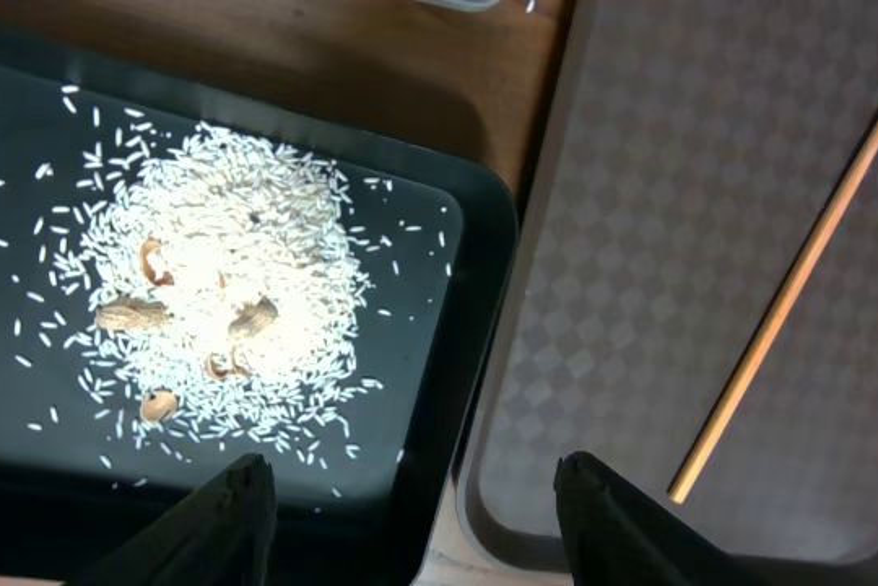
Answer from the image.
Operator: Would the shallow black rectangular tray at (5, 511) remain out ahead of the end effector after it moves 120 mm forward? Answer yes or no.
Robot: No
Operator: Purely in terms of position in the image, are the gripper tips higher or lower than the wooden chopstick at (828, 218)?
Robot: The gripper tips are lower in the image.
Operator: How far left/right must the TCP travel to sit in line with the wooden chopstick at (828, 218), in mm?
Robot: That's 212 mm to the right.
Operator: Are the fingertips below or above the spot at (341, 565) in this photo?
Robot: In the photo, the fingertips are above the spot at (341, 565).
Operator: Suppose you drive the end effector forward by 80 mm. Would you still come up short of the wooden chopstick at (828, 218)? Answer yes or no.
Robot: Yes
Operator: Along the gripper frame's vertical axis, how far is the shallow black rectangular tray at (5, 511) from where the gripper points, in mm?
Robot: You need 101 mm down.
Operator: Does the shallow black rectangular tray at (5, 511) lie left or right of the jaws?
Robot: From what I can see, left.
